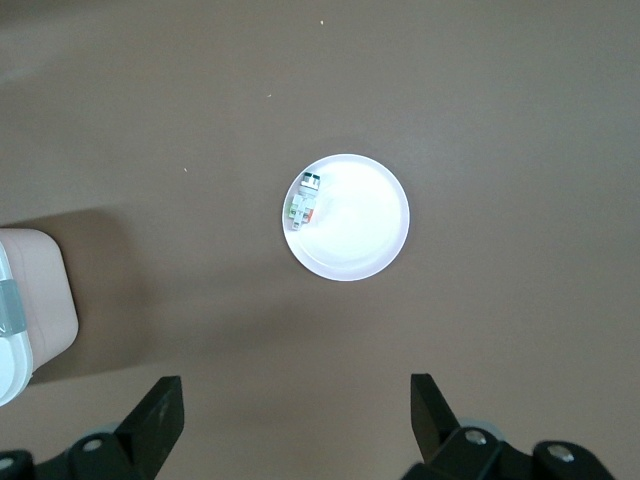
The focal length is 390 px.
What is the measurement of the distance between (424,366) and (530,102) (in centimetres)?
42.1

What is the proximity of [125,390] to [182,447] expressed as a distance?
131mm

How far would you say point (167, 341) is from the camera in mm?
608

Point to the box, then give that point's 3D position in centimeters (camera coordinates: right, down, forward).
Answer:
(31,299), at (-38.0, 7.6, 50.1)

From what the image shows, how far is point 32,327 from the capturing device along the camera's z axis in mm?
490

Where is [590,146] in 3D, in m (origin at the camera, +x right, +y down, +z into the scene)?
(0.390, -0.138, 0.557)

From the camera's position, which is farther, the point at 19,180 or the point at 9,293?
the point at 19,180

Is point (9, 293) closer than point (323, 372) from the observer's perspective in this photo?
Yes

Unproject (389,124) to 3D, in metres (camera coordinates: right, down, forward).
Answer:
(0.098, -0.171, 0.565)

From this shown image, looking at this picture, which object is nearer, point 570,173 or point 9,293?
point 9,293

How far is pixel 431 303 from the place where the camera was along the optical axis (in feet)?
1.92

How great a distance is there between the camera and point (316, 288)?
23.28 inches

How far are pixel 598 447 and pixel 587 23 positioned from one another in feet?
2.08

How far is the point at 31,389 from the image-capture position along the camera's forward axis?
62.3 centimetres

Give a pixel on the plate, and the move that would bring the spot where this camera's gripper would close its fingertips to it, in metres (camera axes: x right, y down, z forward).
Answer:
(364,235), offset (0.074, -0.069, 0.414)

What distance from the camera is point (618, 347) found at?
0.58 m

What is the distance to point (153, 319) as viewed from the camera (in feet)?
1.99

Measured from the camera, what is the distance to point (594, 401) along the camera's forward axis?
591mm

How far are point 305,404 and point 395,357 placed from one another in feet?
0.53
